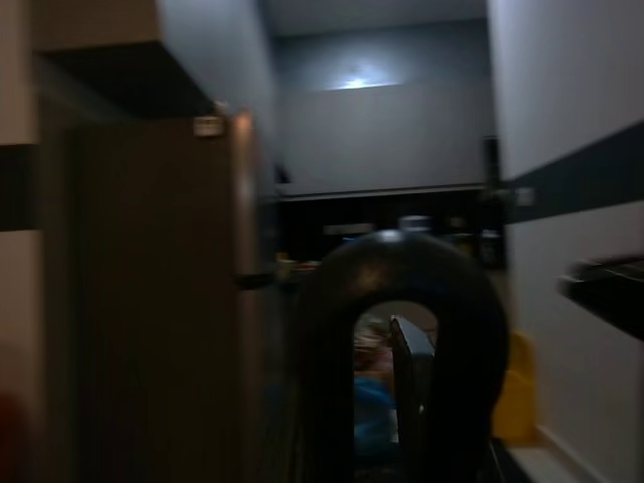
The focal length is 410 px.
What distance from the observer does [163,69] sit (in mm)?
1179

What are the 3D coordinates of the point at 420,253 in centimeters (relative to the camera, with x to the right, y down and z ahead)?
(1.6, 0.2, 6.8)

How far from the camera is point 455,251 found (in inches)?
2.87

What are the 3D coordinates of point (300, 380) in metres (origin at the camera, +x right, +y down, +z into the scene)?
(-0.005, 0.027, 0.077)

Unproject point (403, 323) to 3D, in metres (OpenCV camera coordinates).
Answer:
(0.023, 0.025, 0.119)

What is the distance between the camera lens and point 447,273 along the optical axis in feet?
0.22

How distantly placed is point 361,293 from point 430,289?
1.1 centimetres

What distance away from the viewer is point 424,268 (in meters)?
0.07

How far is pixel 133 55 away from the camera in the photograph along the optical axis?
3.597ft

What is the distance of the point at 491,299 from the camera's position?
0.253 feet

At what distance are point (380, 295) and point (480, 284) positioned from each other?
20 mm

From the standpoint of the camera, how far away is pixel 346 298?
6.9 cm

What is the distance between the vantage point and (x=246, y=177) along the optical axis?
1.13 m

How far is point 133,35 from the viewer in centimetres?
104.4
